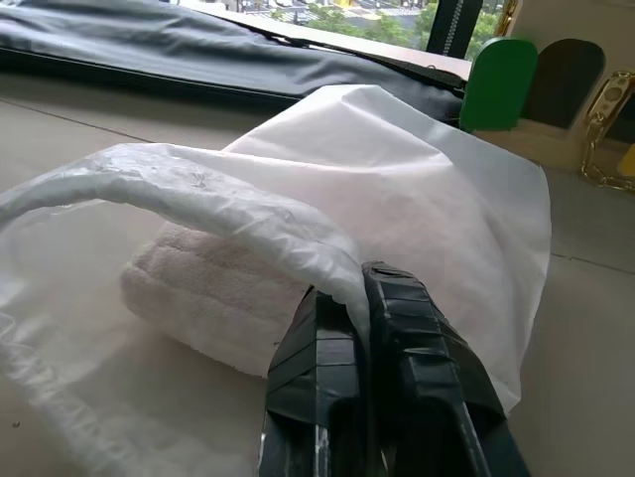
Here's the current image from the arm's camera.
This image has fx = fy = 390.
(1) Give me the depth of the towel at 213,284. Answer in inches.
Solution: The camera is 5in from the towel at 213,284.
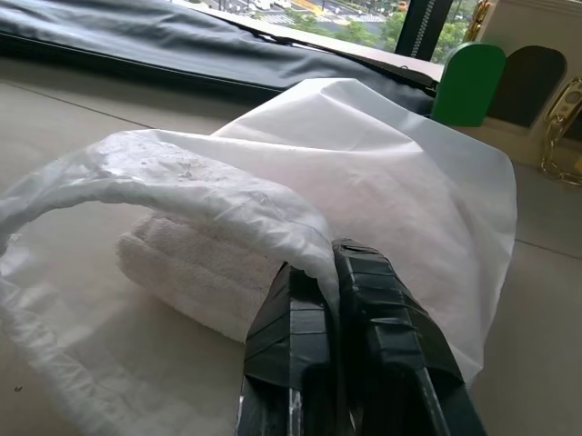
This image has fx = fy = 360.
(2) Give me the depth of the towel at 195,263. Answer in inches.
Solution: The camera is 5in from the towel at 195,263.
